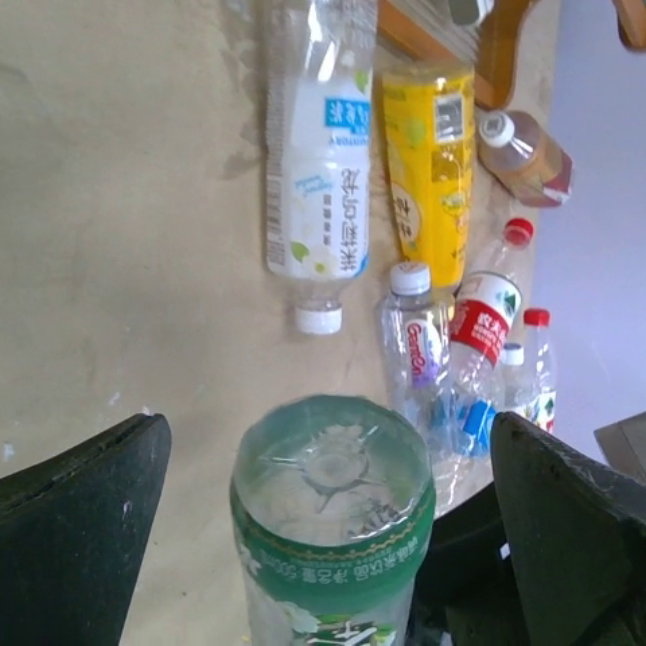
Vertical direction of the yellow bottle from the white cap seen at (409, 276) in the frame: up
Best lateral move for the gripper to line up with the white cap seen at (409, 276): right.
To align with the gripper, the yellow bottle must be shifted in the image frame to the left.
